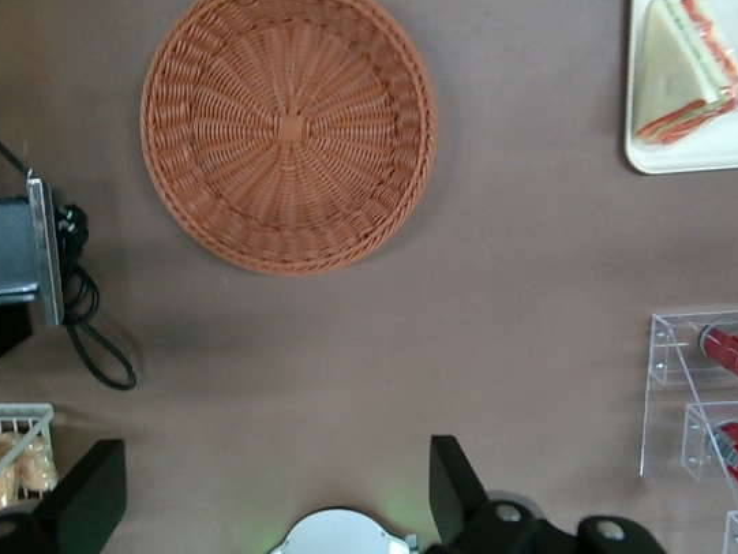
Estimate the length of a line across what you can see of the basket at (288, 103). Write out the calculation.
Real size: about 28.9 cm
Edges: (142, 124), (435, 124)
Size in the image = 435 - 142 = 293 px
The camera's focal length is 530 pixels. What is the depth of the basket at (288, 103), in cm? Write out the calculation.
Distance = focal length * real size / size in the image = 530 * 28.9 / 293 = 52.3 cm
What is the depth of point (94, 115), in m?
0.572
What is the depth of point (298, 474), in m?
0.679
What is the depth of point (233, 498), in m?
0.688
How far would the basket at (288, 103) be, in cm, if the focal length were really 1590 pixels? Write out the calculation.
Distance = focal length * real size / size in the image = 1590 * 28.9 / 293 = 156.8 cm
